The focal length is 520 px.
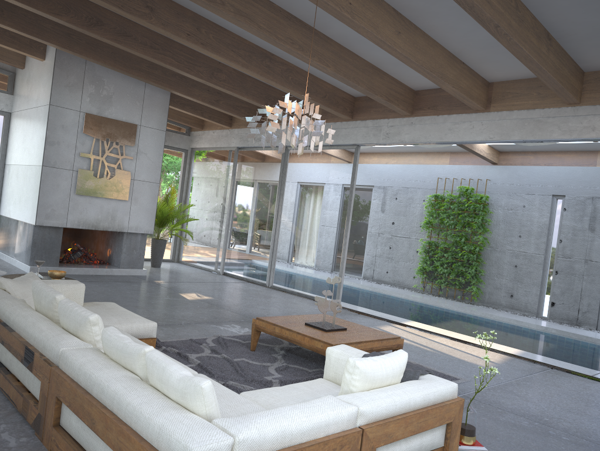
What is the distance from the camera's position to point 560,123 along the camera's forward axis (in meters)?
6.28

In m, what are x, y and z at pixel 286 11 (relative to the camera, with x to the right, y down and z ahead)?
(-0.15, -2.45, 5.96)

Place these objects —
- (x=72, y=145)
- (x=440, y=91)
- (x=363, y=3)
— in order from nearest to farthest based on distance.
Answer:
(x=363, y=3) → (x=440, y=91) → (x=72, y=145)

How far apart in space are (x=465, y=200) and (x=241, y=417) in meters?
10.2

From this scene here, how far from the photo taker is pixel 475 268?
11204mm

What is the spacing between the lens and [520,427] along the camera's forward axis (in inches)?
158

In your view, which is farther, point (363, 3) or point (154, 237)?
point (154, 237)

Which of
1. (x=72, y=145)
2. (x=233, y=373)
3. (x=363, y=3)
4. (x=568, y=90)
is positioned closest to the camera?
(x=233, y=373)

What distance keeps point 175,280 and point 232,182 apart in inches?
104

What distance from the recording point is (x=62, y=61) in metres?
8.25

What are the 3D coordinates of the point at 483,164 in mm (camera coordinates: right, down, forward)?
(4105, -1371, 11627)

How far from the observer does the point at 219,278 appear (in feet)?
34.2

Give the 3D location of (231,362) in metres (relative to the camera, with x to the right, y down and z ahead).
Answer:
(-0.61, 1.24, 4.70)

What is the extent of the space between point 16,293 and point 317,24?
14.2ft

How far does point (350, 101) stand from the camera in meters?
8.59

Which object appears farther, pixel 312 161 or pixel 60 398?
pixel 312 161

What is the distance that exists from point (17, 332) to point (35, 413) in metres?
0.67

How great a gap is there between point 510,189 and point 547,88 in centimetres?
492

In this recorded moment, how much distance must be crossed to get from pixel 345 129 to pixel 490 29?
13.8ft

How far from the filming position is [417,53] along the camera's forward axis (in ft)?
19.0

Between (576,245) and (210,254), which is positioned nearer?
(576,245)

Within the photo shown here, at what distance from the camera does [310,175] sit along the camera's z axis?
31.2ft

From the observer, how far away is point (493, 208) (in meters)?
11.3
